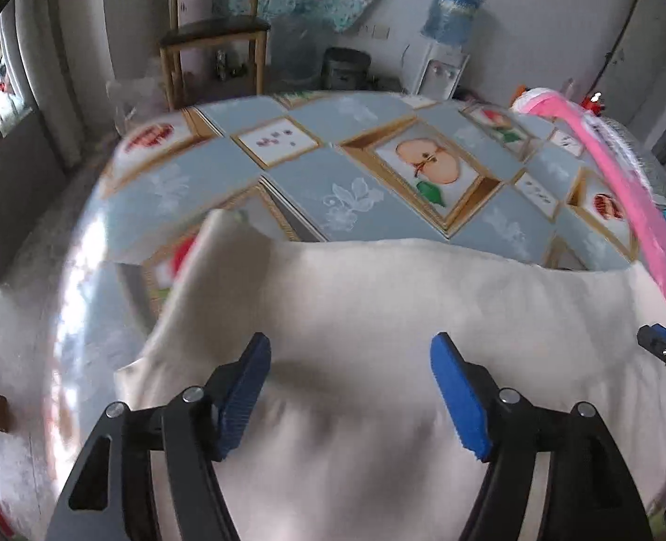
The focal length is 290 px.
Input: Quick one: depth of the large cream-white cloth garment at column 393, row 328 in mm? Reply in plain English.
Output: The large cream-white cloth garment at column 393, row 328 appears at a camera distance of 136 mm.
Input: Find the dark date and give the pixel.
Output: This photo doesn't show any dark date.
